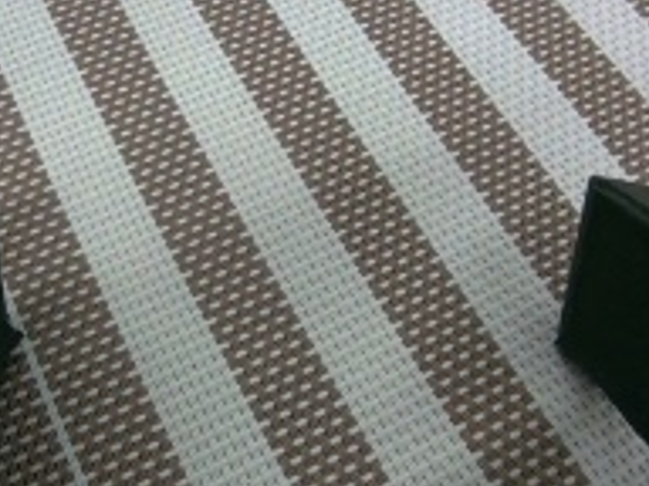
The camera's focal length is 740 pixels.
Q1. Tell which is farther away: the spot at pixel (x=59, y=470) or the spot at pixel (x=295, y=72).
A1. I'd go with the spot at pixel (x=295, y=72).

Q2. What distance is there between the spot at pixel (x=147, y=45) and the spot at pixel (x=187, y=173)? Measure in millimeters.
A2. It's about 26 millimeters.

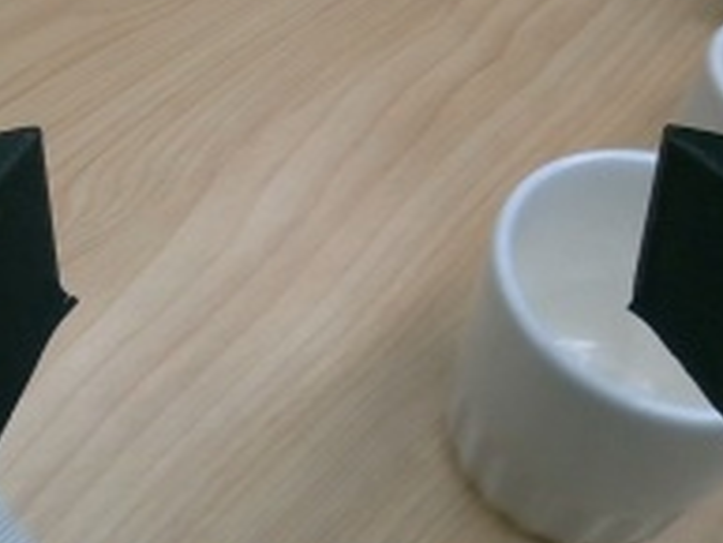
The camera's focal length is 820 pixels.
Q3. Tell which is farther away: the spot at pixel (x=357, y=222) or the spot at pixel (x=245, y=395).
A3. I'd go with the spot at pixel (x=357, y=222).

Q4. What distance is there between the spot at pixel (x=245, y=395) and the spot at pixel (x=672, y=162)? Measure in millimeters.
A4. It's about 134 millimeters.

